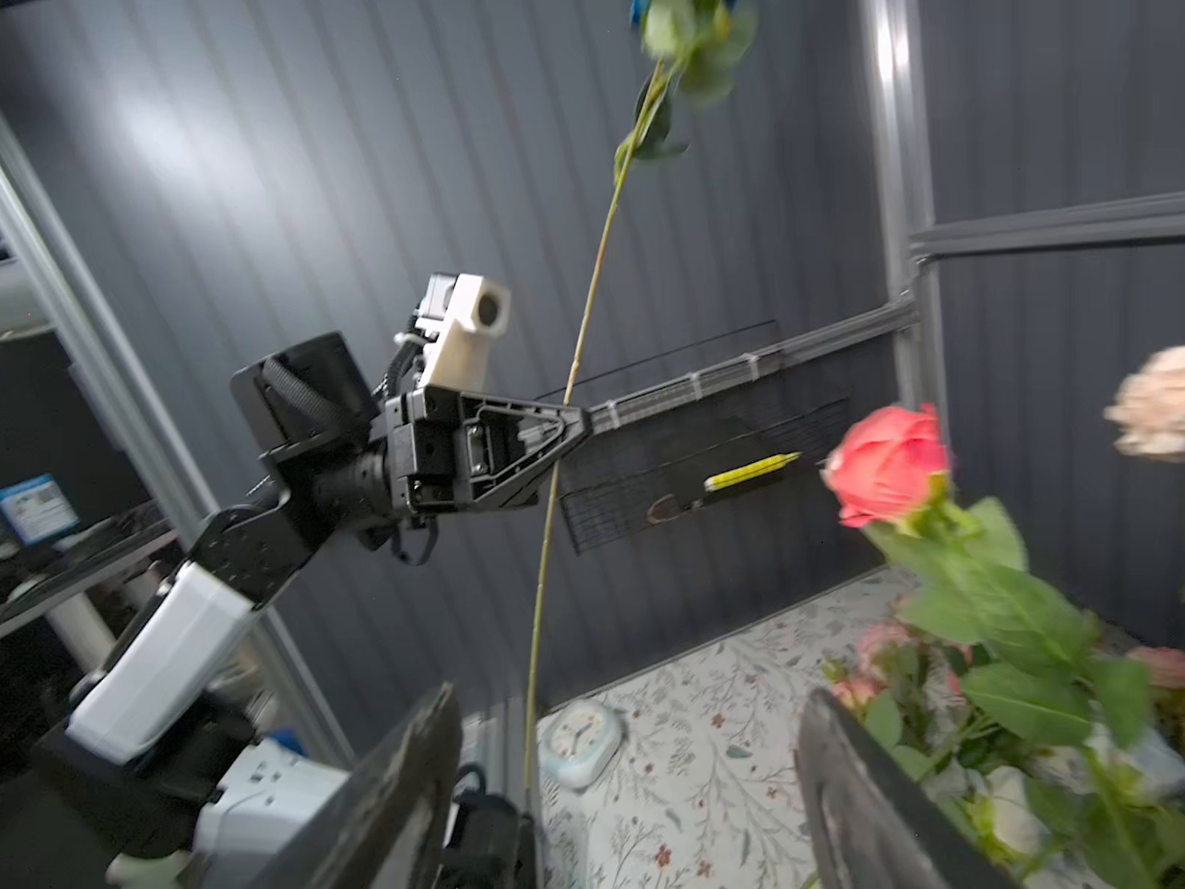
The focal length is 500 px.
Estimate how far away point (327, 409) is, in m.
0.31
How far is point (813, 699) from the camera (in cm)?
9.1
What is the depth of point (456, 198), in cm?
60.9
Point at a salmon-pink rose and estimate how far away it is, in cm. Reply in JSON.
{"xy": [880, 470], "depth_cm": 27.3}
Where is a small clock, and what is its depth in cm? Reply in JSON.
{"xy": [578, 745], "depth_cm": 64.1}
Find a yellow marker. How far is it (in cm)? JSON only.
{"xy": [771, 464], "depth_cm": 61.1}
